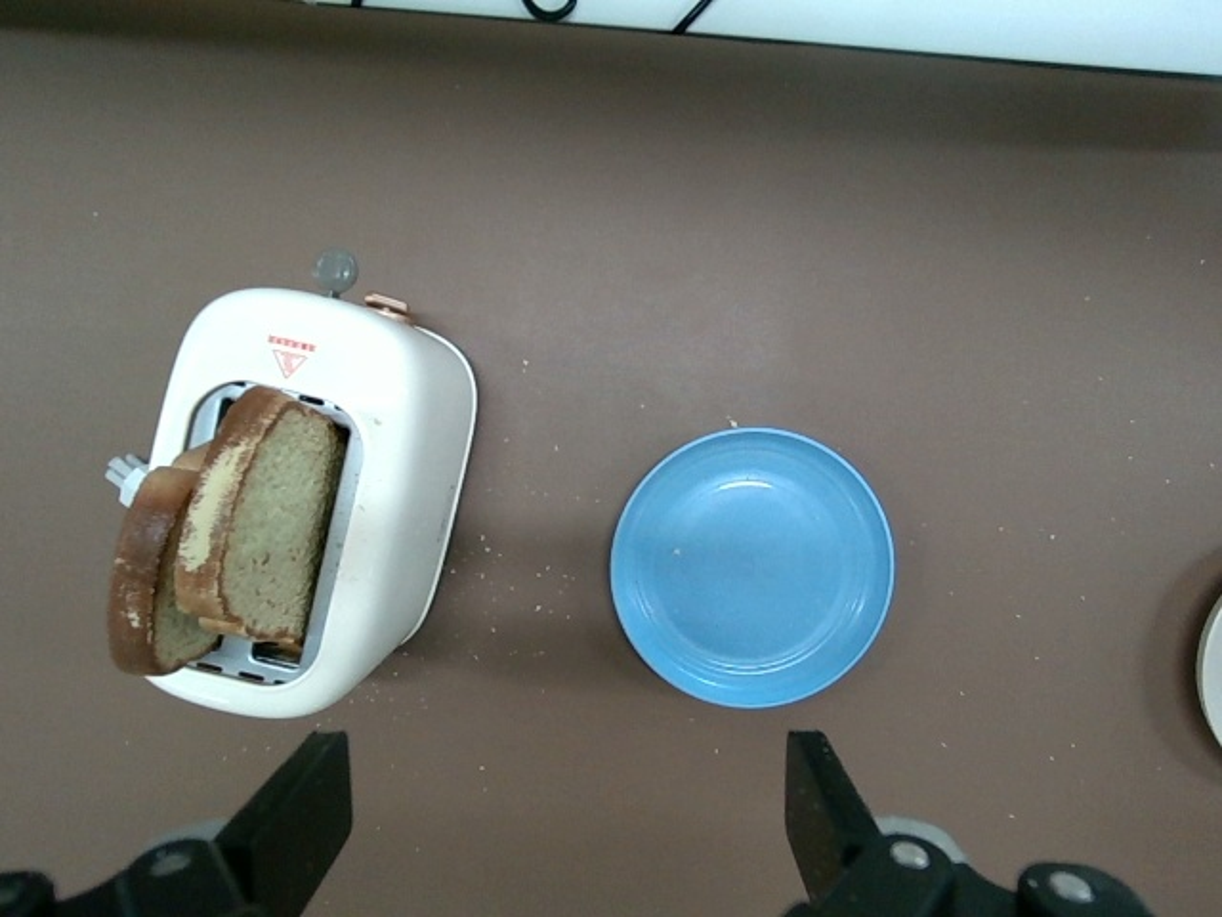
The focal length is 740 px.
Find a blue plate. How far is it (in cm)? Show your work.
Pixel: (753, 554)
Opposite edges: (611, 568), (892, 568)
Span in pixels = 892 - 611 = 281 px
Actual span ≈ 19.8 cm
Depth = focal length × actual span / span in pixels = 740 × 19.8 / 281 = 52.1 cm
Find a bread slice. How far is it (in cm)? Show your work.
Pixel: (256, 520)
Opposite edges: (232, 630), (286, 395)
Span in pixels = √((286 - 232)² + (630 - 395)²) = 241 px
Actual span ≈ 10.1 cm
Depth = focal length × actual span / span in pixels = 740 × 10.1 / 241 = 31.0 cm
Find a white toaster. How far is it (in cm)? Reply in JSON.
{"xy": [396, 386], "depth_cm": 37.2}
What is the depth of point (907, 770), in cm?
55.1
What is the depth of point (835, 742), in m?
0.549
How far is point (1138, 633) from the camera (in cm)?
54.7
